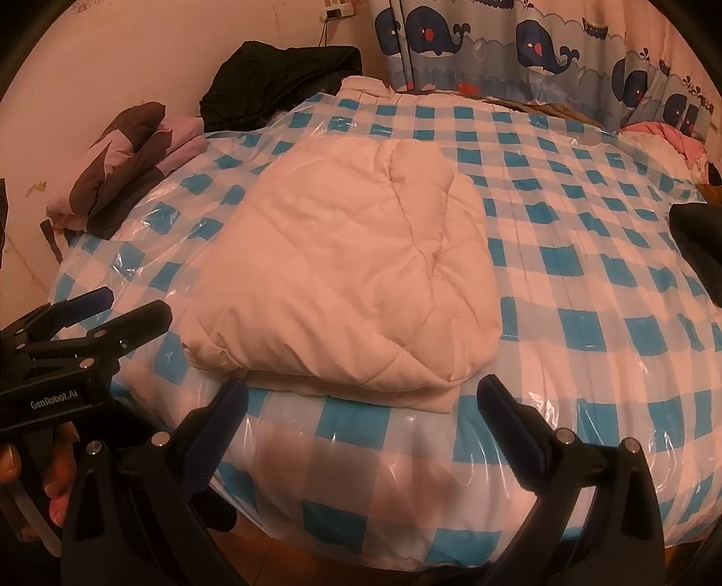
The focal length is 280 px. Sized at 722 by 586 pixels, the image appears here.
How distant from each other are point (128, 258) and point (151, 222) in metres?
0.082

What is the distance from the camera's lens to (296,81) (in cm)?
66.5

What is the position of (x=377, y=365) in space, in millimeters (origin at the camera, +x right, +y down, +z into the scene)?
(8, 36, 155)

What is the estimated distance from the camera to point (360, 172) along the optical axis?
0.752 ft

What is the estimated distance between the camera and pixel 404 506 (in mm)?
160

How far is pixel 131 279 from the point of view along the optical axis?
1.130 ft

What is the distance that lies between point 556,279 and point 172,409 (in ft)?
1.514

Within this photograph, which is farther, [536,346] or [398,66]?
[398,66]

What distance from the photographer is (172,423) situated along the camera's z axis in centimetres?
22.7

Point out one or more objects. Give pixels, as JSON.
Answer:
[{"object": "wooden floor", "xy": [293, 559]}]

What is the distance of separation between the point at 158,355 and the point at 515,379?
381 mm

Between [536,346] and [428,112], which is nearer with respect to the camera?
[536,346]

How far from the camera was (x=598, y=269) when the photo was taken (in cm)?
26.5

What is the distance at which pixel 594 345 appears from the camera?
0.202 metres

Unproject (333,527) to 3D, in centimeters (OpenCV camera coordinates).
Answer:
(-2.3, 17.7, 16.4)

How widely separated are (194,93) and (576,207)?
3.554 ft

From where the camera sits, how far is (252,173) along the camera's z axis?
1.775 ft

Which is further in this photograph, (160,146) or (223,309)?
(160,146)
